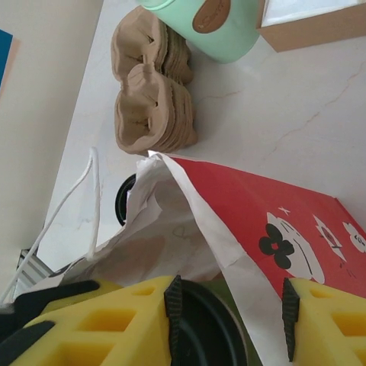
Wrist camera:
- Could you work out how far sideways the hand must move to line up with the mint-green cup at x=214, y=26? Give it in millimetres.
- left 22 mm
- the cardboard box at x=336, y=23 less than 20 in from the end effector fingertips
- yes
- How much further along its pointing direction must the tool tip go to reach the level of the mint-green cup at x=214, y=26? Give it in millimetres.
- 353 mm
